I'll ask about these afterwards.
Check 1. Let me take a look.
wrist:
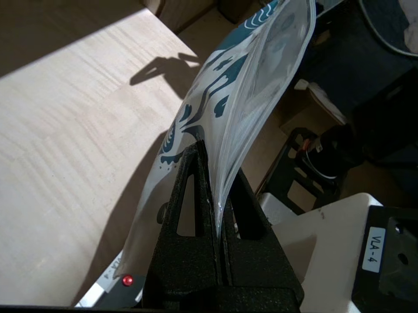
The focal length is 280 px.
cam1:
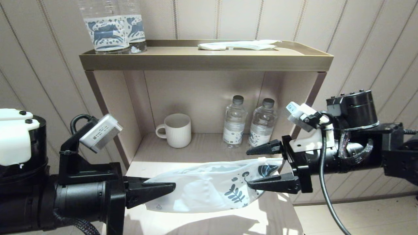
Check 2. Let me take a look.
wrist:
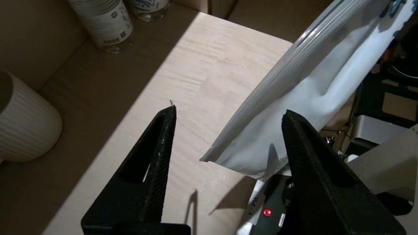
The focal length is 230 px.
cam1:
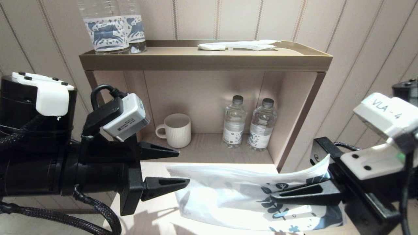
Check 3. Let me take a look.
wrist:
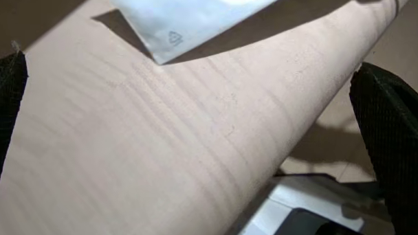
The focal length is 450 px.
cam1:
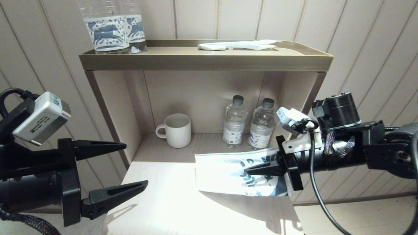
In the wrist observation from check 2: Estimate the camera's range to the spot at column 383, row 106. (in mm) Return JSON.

{"answer_mm": 452}

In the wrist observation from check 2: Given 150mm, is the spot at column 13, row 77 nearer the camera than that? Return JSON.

{"answer": false}

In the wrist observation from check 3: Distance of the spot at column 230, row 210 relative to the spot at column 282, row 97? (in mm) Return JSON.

{"answer_mm": 100}

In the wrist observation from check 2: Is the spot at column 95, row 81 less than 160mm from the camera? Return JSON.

{"answer": false}

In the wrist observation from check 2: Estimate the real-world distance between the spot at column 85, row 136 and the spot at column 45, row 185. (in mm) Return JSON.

{"answer_mm": 78}

